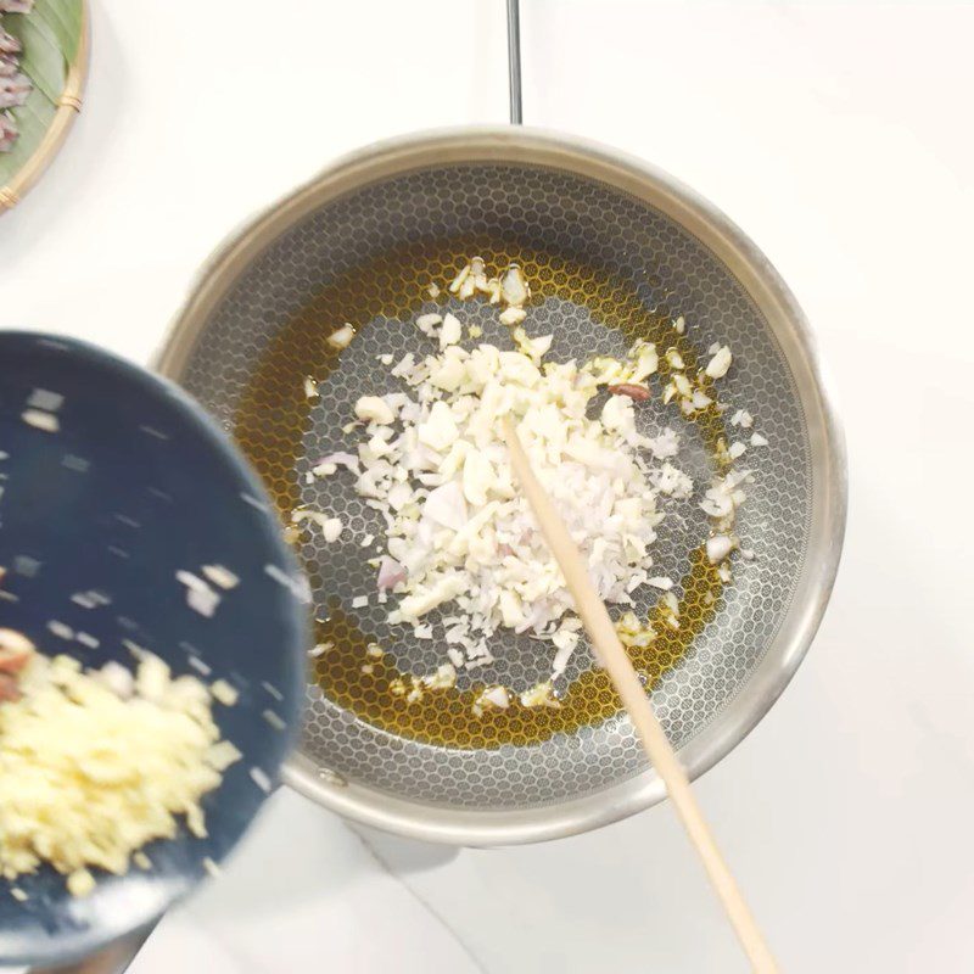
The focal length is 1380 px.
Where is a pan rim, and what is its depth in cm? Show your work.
Pixel: (813, 408)
Edges: (482, 126), (653, 802)
Size in the image = sqrt((653 - 482)^2 + (802 - 126)^2) = 697 px
True size ≈ 28.0 cm
Distance from the camera = focal length * true size / size in the image = 1380 * 28.0 / 697 = 55.4 cm
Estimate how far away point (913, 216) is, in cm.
63.7
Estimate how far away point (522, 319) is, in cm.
61.4
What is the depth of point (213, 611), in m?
0.475
